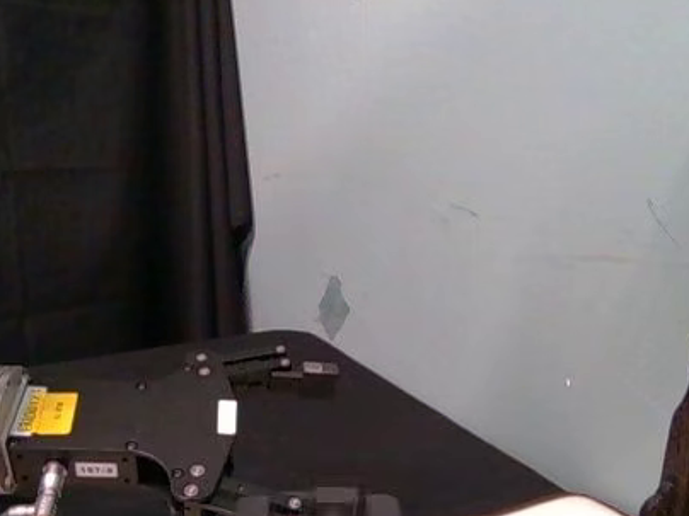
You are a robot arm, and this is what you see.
How much more depth does point (19, 9) have than point (643, 280)? 32.4 cm.
what is distance between point (19, 9) and point (181, 411) 67.9 cm.
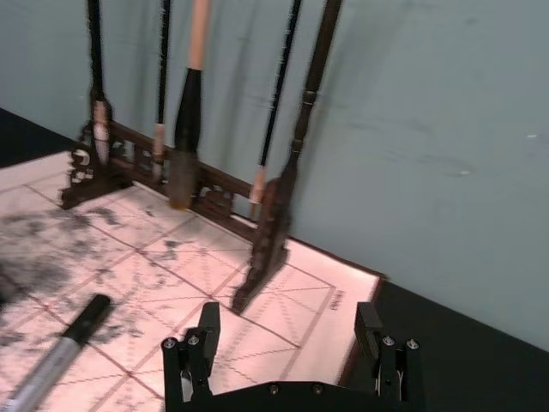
How much more depth does point (307, 256) have than point (292, 347)? 11.2 cm.
what is distance between point (505, 363) and point (147, 101) 54.0 cm.
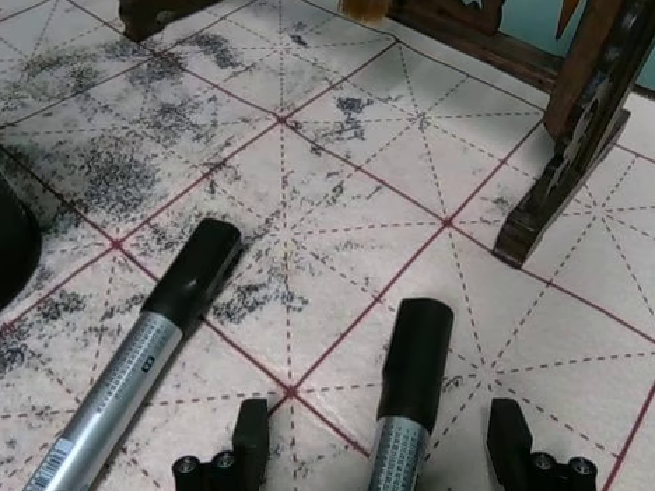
How much more depth does point (440, 269) have than point (136, 404)? 3.9 cm.
what is distance between point (360, 272) and point (554, 480) 11.1 cm.
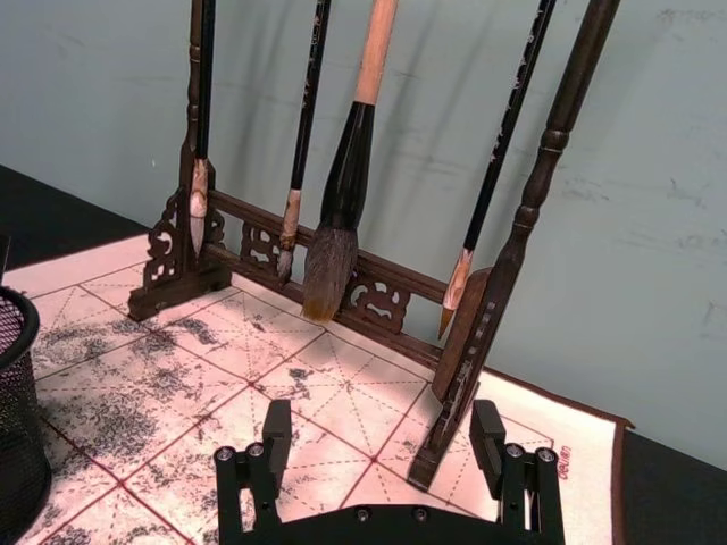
How much more depth does point (244, 311) have than point (578, 254)? 5.7 cm.
what is distance between point (257, 149) and point (244, 311) 16.6 cm.
